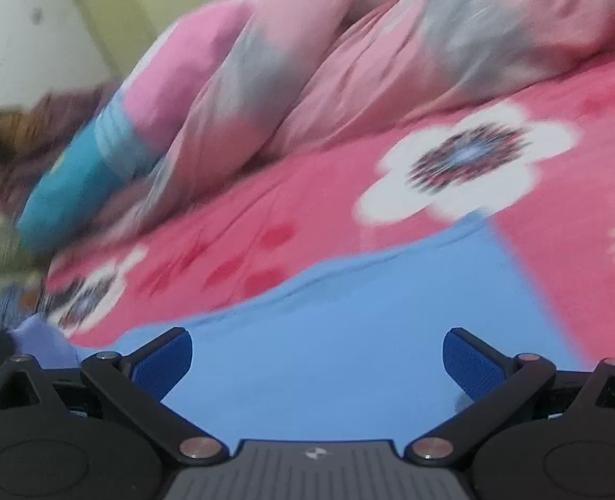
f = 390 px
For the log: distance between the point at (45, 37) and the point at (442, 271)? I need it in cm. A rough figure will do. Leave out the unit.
223

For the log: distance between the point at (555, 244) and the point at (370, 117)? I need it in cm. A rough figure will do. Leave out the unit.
39

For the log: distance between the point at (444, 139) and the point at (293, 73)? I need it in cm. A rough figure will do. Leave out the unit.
31

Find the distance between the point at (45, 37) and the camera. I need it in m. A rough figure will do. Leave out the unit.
1.51

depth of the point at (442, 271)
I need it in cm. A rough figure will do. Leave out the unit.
25

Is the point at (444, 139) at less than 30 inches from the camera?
Yes.

